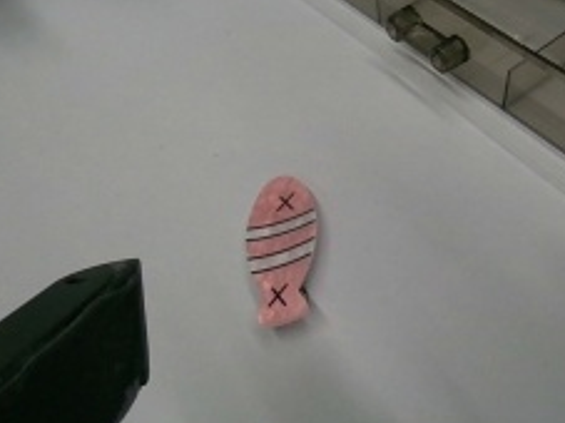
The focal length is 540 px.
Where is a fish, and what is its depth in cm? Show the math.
Location: (284, 215)
Opposite edges: (247, 252), (314, 252)
Span in the image = 314 - 247 = 67 px
Physical span: about 2.2 cm
Depth = focal length * physical span / span in the image = 540 * 2.2 / 67 = 17.7 cm
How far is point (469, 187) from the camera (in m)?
0.178
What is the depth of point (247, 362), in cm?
15.4
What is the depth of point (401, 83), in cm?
20.9
